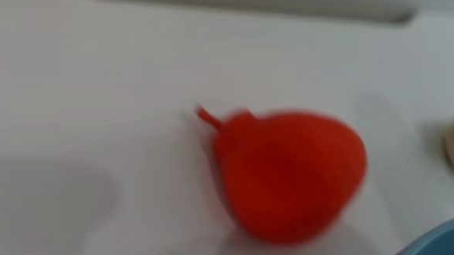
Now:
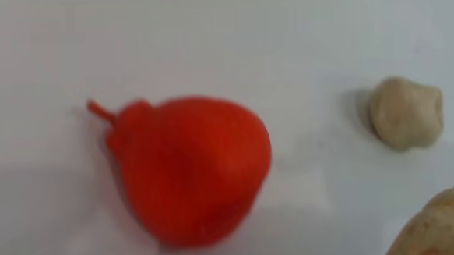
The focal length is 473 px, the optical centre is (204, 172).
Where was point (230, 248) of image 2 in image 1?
[314, 254]
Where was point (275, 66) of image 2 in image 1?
[357, 93]
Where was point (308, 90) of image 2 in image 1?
[388, 118]
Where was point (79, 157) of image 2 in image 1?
[186, 157]
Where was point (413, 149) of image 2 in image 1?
out of view
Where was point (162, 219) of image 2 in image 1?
[263, 217]
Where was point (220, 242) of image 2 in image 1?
[305, 248]
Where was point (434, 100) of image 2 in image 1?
out of view
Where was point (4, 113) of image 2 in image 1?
[127, 112]
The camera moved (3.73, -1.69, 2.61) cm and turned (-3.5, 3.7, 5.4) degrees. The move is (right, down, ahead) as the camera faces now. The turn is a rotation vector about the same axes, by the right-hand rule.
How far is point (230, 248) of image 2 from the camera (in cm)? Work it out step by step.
Match in image 1: (314, 254)
Lens distortion: small
With the camera's turn undone = (314, 254) rotated by (3.5, -3.7, -5.4) degrees = (287, 215)
Disparity in x = 287 - 230 = 57 px
Pixels from centre = 287 - 204 = 83 px
Depth = (focal length * move right - pixels from centre * move ahead) / disparity = (473 * 3.73 - 83 * 2.61) / 57 = (1764.29 - 216.63) / 57 = 1547.66 / 57 = 27.2 cm
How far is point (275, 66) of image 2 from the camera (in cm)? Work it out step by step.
Match in image 1: (357, 93)
Lens distortion: small
With the camera's turn undone = (357, 93) rotated by (3.5, -3.7, -5.4) degrees = (316, 52)
Disparity in x = 316 - 275 = 41 px
Pixels from centre = 316 - 204 = 112 px
Depth = (focal length * move right - pixels from centre * move ahead) / disparity = (473 * 3.73 - 112 * 2.61) / 41 = (1764.29 - 292.32) / 41 = 1471.97 / 41 = 35.9 cm
